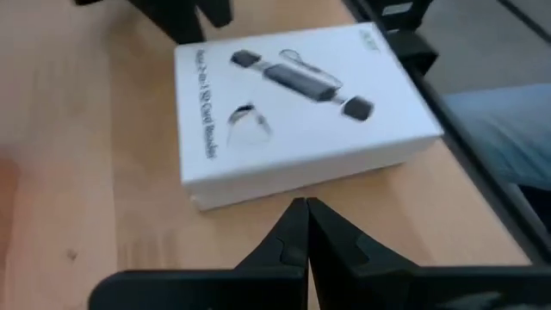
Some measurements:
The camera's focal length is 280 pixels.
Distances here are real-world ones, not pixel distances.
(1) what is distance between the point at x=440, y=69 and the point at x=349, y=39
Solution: 156.8 cm
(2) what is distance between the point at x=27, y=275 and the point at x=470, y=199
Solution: 22.4 cm
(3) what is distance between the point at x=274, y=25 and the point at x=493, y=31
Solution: 199.1 cm
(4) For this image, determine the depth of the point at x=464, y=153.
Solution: 16.7 cm
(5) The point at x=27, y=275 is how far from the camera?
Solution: 12.8 cm
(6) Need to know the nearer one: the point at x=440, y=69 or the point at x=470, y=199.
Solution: the point at x=470, y=199
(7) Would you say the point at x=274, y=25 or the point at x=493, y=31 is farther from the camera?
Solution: the point at x=493, y=31
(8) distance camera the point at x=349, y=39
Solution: 16.1 cm
